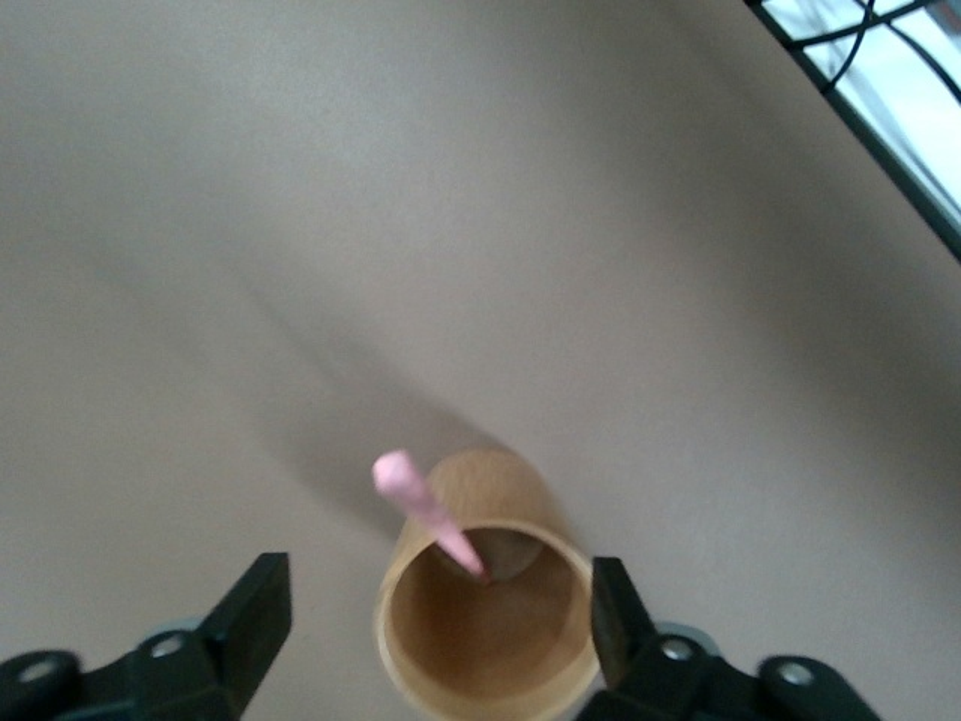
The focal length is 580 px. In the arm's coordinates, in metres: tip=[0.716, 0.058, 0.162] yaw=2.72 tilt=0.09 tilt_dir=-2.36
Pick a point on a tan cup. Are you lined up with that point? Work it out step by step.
Tan cup: pixel (484, 639)
Spot straight below the gripper: (449, 512)
Offset right in the image ≈ 0.014 m
Offset up in the image ≈ -0.067 m
Image right, in the arm's axes = (cos(yaw), sin(yaw)) = (cos(2.72), sin(2.72)) = (-0.912, 0.409)
Image up, in the arm's axes = (-sin(yaw), cos(yaw)) = (-0.409, -0.912)
Move = offset right × image right + offset up × image up = 0.014 × (-0.912, 0.409) + (-0.067) × (-0.409, -0.912) = (0.015, 0.067) m
Goal = tip + move = (0.716, 0.058) + (0.015, 0.067) = (0.731, 0.125) m
Distance to move = √(0.015² + 0.067²) = 0.069 m
Lined up (within 0.02 m)? 0.069 ≥ 0.02, so no
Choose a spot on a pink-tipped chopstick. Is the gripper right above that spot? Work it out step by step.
Pink-tipped chopstick: pixel (428, 515)
Spot straight below the gripper: (449, 512)
Offset right in the image ≈ -0.003 m
Offset up in the image ≈ 0.022 m
Image right, in the arm's axes = (cos(yaw), sin(yaw)) = (cos(2.72), sin(2.72)) = (-0.912, 0.409)
Image up, in the arm's axes = (-sin(yaw), cos(yaw)) = (-0.409, -0.912)
Move = offset right × image right + offset up × image up = -0.003 × (-0.912, 0.409) + 0.022 × (-0.409, -0.912) = (-0.006, -0.021) m
Goal = tip + move = (0.716, 0.058) + (-0.006, -0.021) = (0.710, 0.037) m
Distance to move = √((-0.006)² + (-0.021)²) = 0.022 m
Lined up (within 0.02 m)? 0.022 ≥ 0.02, so no
